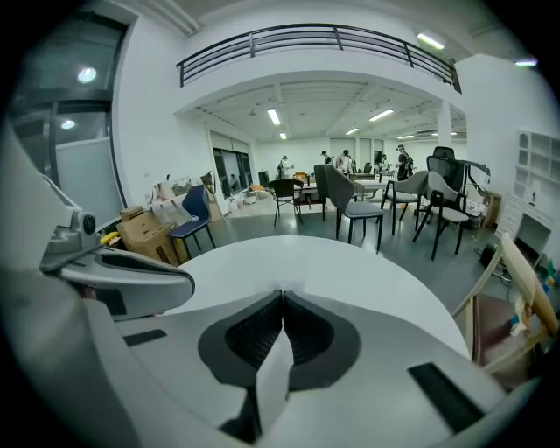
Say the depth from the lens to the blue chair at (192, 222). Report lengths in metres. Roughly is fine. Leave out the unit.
1.4
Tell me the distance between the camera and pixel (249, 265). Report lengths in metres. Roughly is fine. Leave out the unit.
0.3
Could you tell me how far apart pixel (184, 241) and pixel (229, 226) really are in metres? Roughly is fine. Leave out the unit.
1.2
